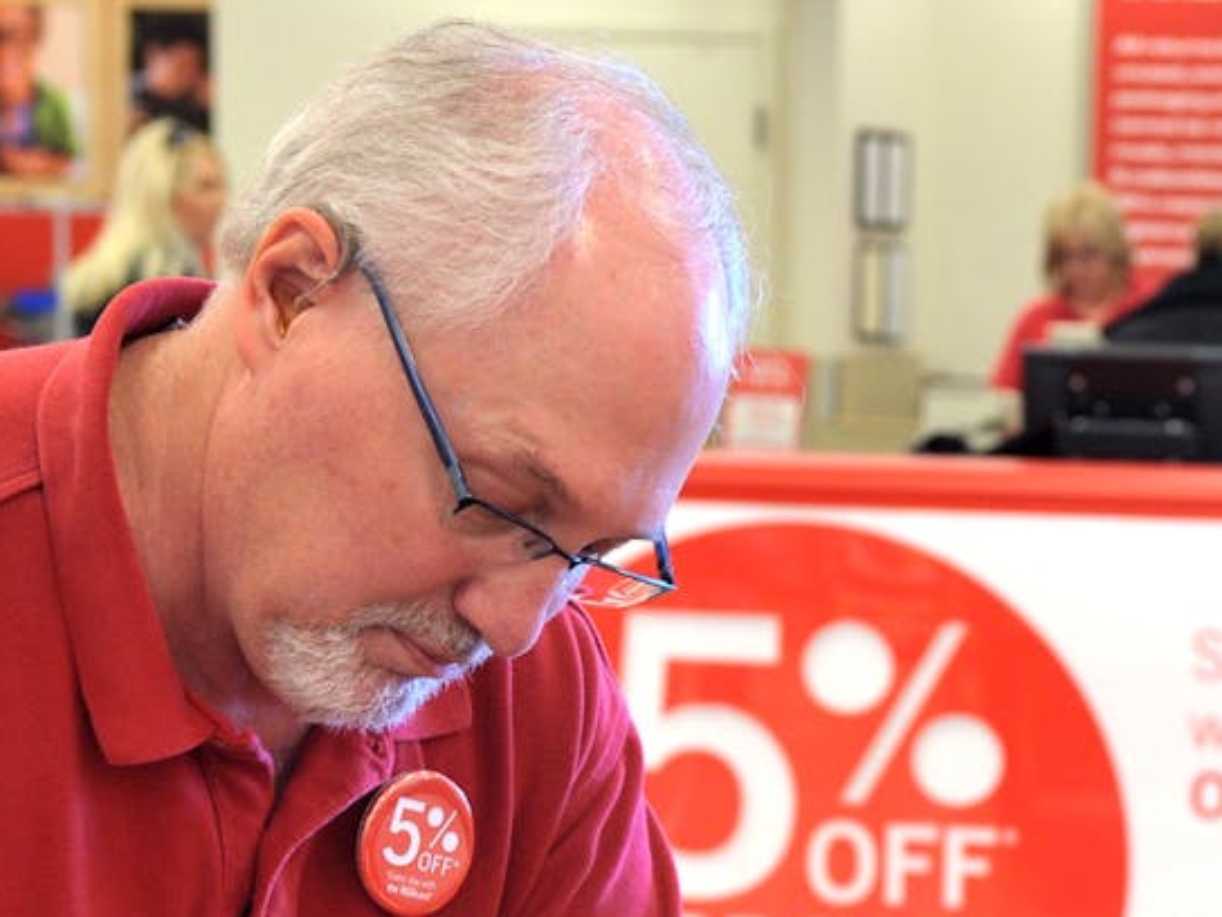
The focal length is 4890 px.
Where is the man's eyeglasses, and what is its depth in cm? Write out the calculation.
Position in the image: (582, 567)
Edge pixels: (356, 273), (648, 603)
Size in pixels = √((648 - 356)² + (603 - 273)²) = 441 px
Real size ≈ 16.5 cm
Distance = focal length × real size / size in pixels = 4890 × 16.5 / 441 = 183.0 cm
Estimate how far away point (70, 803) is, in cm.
170.7
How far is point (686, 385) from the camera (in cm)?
170.2
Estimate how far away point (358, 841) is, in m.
1.80
